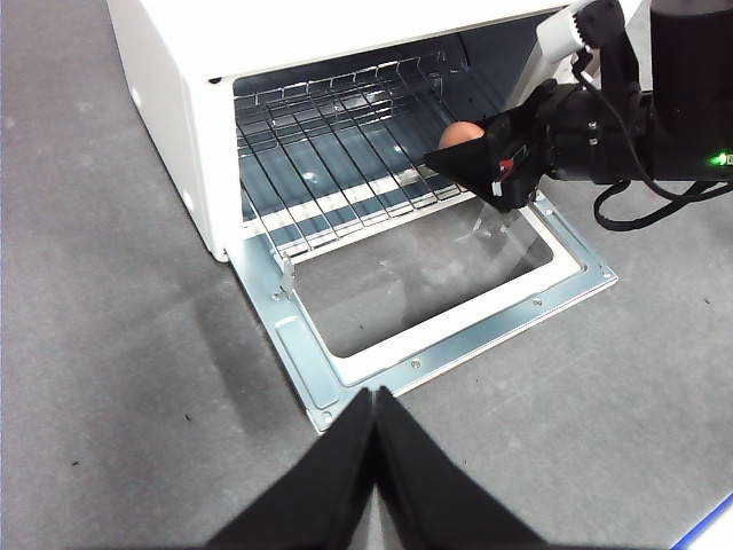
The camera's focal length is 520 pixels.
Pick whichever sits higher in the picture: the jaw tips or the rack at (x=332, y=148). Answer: the rack at (x=332, y=148)
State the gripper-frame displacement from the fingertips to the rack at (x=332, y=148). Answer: left by 44 millimetres, up by 8 millimetres, forward by 424 millimetres
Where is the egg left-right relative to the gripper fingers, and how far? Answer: right by 70 millimetres
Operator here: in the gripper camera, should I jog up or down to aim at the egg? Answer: up
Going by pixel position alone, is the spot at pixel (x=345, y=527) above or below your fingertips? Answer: below
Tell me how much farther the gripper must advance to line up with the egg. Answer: 347 millimetres
